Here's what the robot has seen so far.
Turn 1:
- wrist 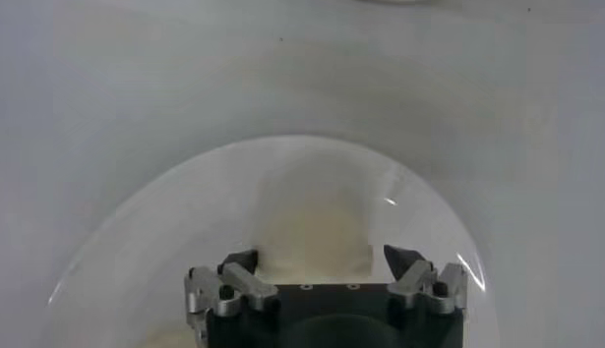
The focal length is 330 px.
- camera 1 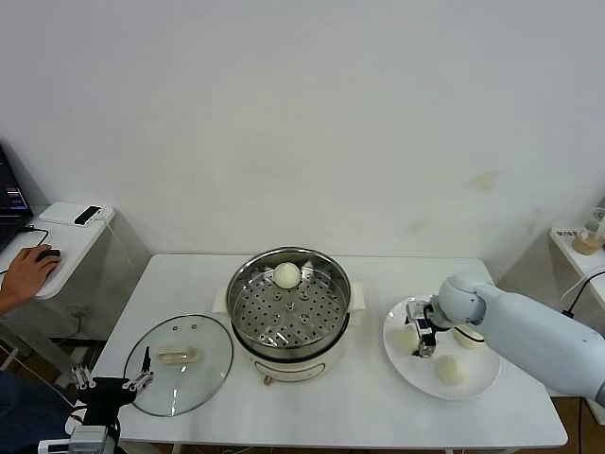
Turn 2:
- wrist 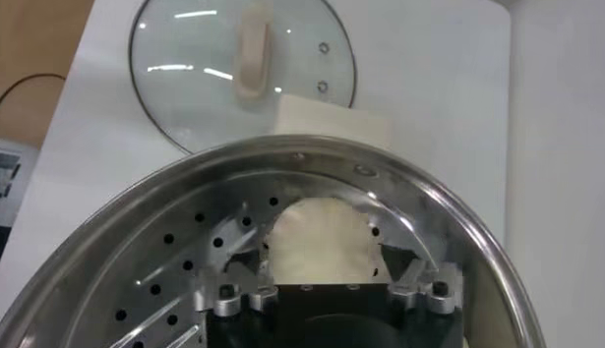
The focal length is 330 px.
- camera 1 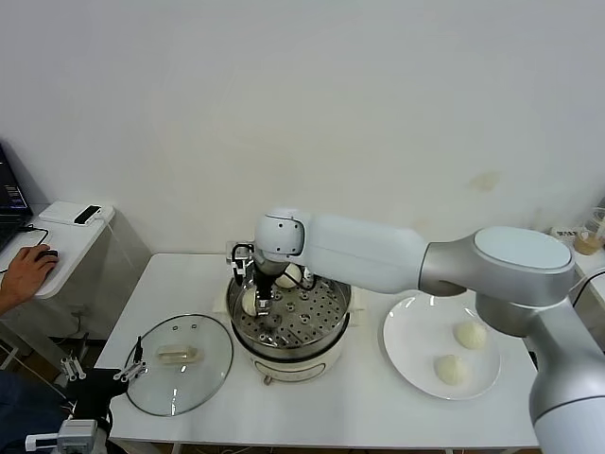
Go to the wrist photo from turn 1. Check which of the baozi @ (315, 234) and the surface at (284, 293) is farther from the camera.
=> baozi @ (315, 234)
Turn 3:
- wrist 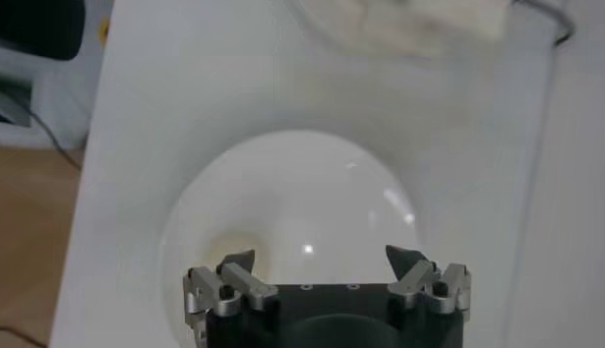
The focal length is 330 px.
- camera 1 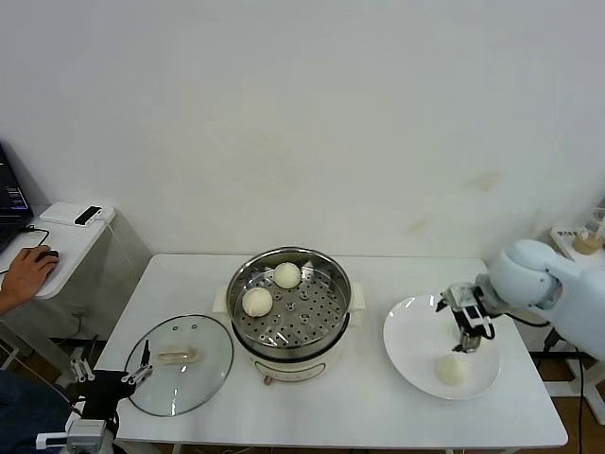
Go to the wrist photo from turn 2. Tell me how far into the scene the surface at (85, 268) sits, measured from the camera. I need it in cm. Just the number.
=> 18.4
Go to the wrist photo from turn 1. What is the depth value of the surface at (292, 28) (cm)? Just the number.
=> 24.1
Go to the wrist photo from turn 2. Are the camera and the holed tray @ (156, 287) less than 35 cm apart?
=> Yes.
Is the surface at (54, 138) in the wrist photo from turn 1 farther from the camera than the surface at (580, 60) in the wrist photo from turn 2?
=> No.
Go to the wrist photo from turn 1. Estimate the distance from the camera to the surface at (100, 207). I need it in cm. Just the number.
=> 21.0
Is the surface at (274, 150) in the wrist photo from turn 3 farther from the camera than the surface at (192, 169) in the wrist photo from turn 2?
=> Yes.
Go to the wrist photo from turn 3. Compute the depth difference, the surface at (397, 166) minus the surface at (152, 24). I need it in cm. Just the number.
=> 7.4
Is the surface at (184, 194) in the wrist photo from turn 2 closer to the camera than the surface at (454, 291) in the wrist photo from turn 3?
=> No.
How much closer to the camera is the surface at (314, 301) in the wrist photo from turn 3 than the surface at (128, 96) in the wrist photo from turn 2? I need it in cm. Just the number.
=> 23.3
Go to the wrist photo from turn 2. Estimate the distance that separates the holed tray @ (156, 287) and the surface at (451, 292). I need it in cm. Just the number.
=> 18.3
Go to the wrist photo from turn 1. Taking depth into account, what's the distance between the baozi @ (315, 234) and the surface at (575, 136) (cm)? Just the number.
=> 26.5
